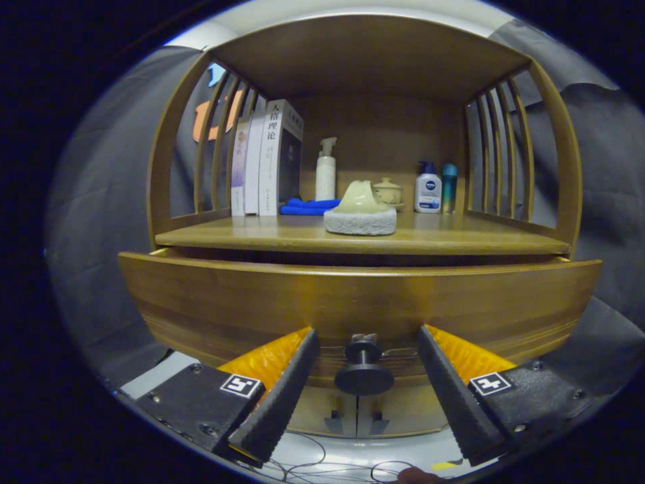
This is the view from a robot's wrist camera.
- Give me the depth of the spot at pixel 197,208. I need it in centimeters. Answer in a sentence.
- That's 31.4 centimeters.
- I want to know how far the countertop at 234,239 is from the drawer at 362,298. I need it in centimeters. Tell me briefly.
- Roughly 13.2 centimeters.
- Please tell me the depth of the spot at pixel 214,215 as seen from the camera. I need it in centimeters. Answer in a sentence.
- Its depth is about 36.0 centimeters.
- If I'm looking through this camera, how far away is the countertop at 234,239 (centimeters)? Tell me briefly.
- Close to 19.4 centimeters.
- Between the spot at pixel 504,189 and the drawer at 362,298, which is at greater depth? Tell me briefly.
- The spot at pixel 504,189, I'd say.
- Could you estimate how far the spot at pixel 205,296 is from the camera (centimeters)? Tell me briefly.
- Somewhere near 15.9 centimeters.
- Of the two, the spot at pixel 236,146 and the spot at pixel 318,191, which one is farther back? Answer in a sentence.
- The spot at pixel 318,191, it's more distant.
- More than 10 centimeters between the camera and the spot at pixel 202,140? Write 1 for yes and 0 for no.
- 1
